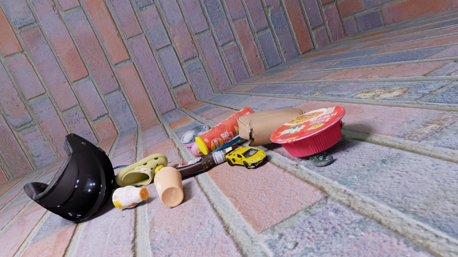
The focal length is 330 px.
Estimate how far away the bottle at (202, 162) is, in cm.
102.7
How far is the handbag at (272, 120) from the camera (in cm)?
97.7
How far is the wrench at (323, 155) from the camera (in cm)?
83.9
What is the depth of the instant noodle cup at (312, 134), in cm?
81.6
